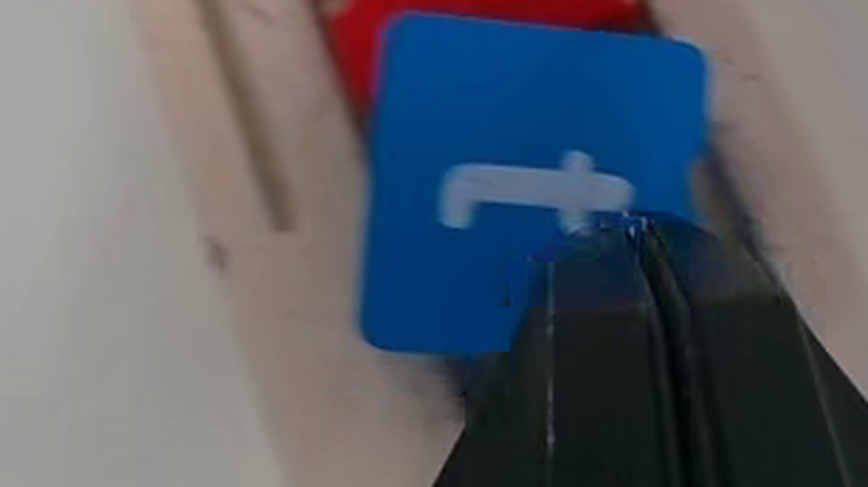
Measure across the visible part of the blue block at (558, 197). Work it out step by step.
Actual size: about 2.9 cm
Edge pixels: (374, 178), (691, 211)
Size in pixels = sqrt((691 - 374)^2 + (211 - 178)^2) = 319 px
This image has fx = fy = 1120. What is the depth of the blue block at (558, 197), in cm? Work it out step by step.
Distance = focal length * actual size / size in pixels = 1120 * 2.9 / 319 = 10.2 cm
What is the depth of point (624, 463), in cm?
6.4
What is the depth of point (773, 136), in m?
0.113
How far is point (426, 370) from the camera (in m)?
0.105
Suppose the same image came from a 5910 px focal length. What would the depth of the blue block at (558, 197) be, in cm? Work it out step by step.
Distance = focal length * actual size / size in pixels = 5910 * 2.9 / 319 = 53.7 cm
